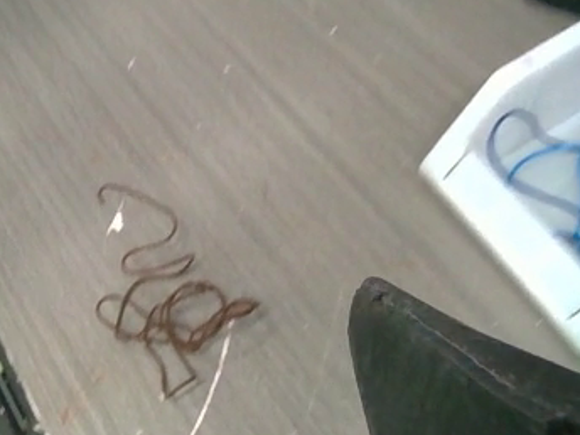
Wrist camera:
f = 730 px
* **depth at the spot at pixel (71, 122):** 484 mm.
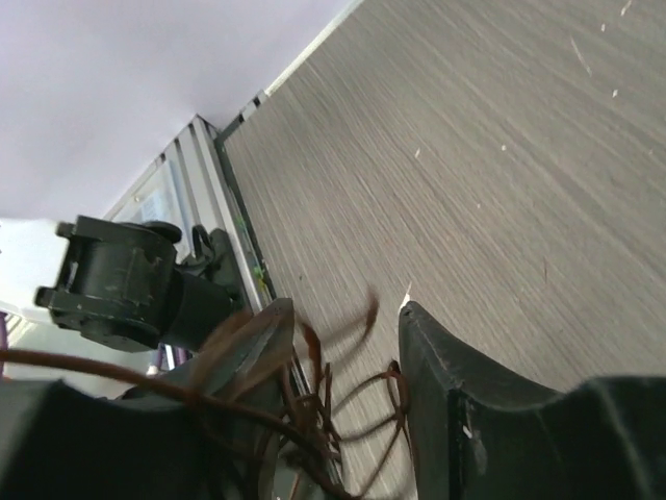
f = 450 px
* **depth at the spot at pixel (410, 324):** 120 mm.
